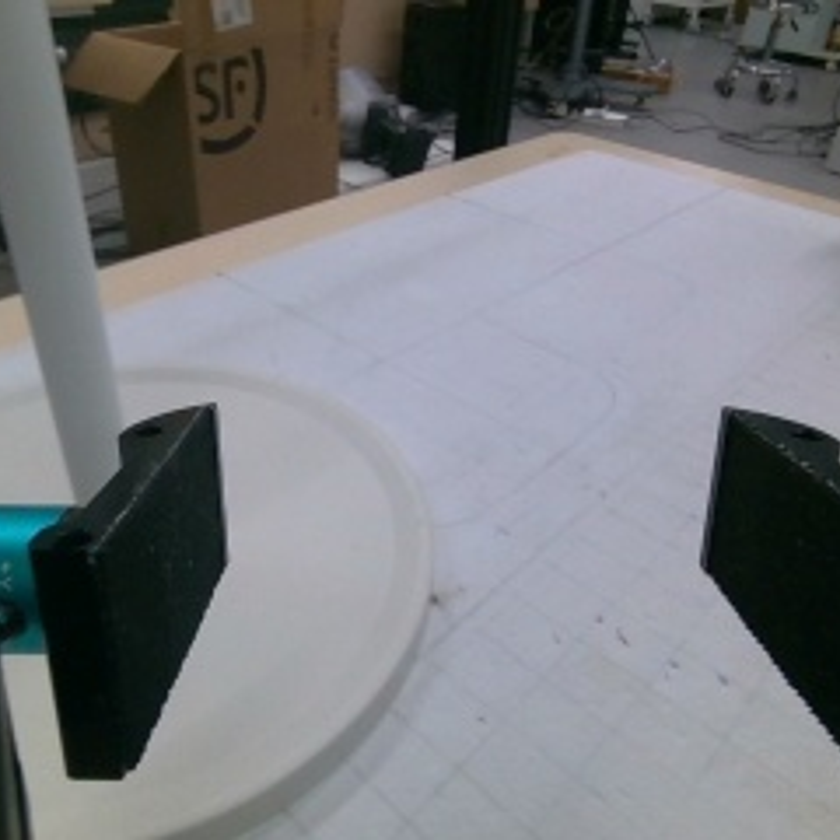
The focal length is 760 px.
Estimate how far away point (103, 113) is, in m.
2.54
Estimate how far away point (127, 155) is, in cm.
176.1
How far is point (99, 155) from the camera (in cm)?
257.9
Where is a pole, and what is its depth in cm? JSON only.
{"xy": [33, 225], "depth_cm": 17.8}
